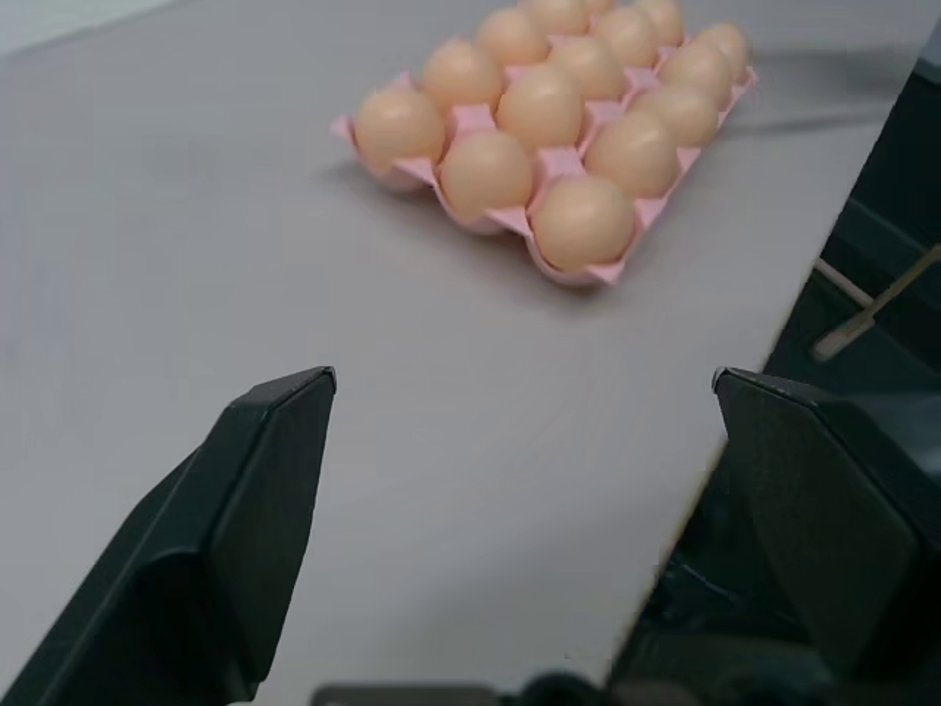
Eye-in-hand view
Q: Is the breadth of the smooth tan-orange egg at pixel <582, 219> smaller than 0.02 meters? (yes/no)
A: no
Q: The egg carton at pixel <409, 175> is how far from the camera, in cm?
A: 24.0 centimeters
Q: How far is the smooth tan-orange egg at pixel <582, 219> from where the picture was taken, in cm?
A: 21.7 centimeters
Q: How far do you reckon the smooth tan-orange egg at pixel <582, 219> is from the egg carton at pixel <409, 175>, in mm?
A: 75 millimeters
